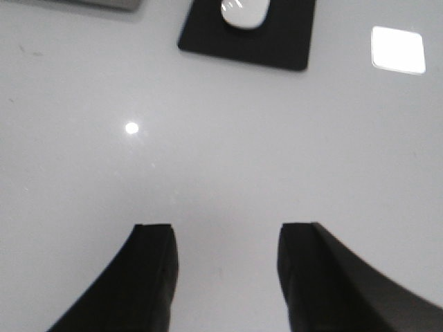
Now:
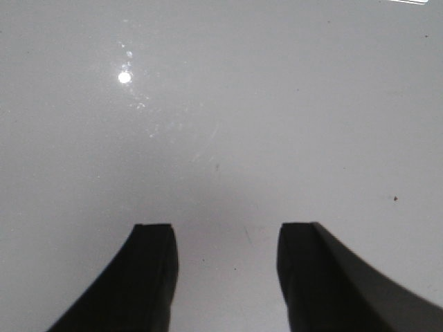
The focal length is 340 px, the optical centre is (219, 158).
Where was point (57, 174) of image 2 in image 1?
[73, 279]
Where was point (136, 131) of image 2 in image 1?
hidden
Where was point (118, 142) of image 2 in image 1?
hidden
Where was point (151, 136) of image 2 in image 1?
hidden
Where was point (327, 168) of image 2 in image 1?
hidden
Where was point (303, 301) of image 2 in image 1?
on the gripper
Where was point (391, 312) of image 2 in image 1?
on the gripper
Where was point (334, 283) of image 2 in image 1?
on the gripper
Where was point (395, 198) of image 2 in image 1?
hidden
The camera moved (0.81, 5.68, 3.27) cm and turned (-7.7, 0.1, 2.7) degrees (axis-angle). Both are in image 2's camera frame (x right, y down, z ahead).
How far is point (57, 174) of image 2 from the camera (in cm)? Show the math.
Match in image 1: (73, 279)
Lens distortion: small
With the camera's turn undone = (73, 279) rotated by (7.7, -0.1, -2.7) degrees = (83, 236)
Parallax in y = 236 - 174 = 62 px
Pixels from centre = 236 - 158 = 78 px
Depth = (focal length × move down - pixels from centre × move ahead) / parallax = (340 × 5.68 - 78 × 3.27) / 62 = (1931.2 - 255.06) / 62 = 1676.14 / 62 = 27.0 cm
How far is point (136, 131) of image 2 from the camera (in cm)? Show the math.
Match in image 1: hidden, so can't triangulate
Depth ≈ 29.2 cm
